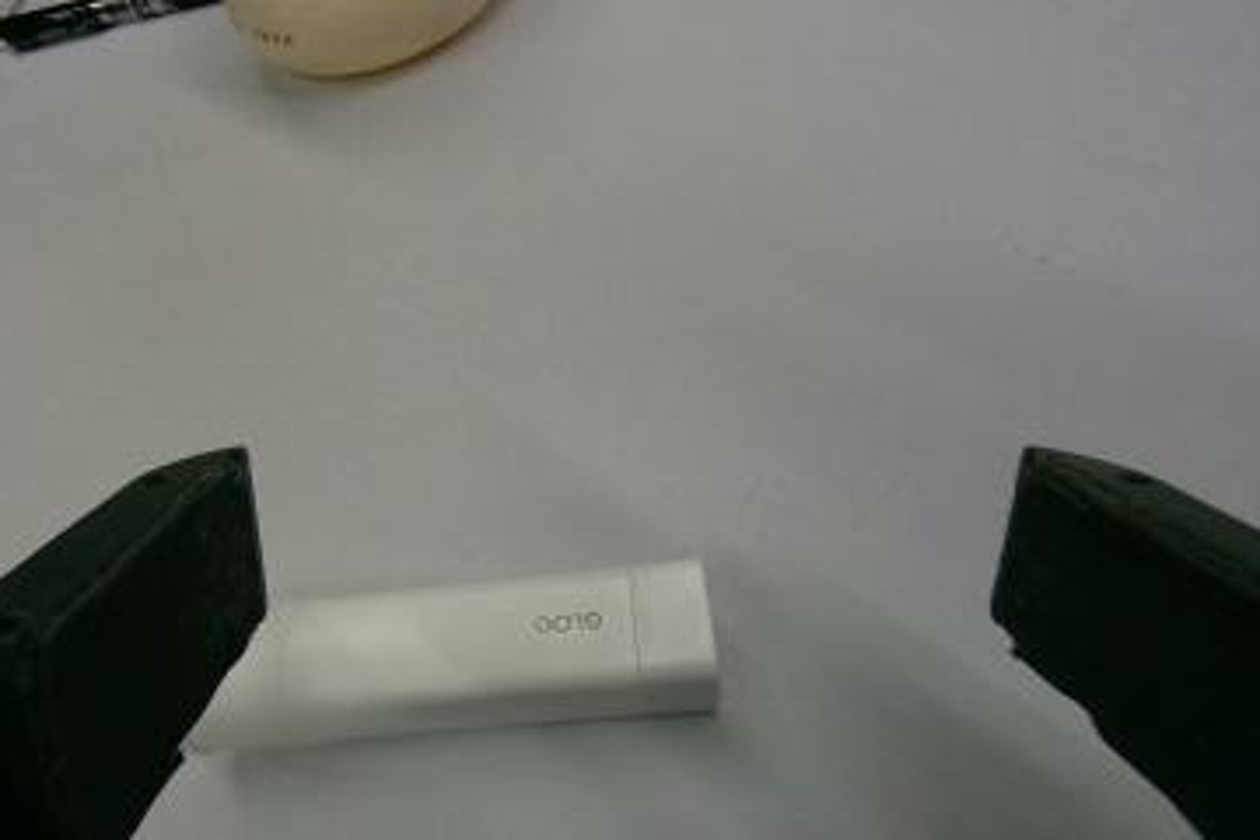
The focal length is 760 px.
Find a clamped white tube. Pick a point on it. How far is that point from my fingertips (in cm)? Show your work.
Where the fingertips would meet: pixel (615, 463), depth ≈ 11.2 cm
Clamped white tube: pixel (575, 645), depth ≈ 12.1 cm
Forward = object depth - fingertip depth = 12.1 - 11.2 = 0.9 cm
Right of the fingertips ≈ -0.6 cm
Down from the fingertips ≈ 2.9 cm
Distance = sqrt(forward^2 + right^2 + down^2) = sqrt(0.9^2 + (-0.6)^2 + 2.9^2) = 3.1 cm
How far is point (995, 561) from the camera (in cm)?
12.5
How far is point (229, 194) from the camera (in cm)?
23.4
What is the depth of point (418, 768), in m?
0.13
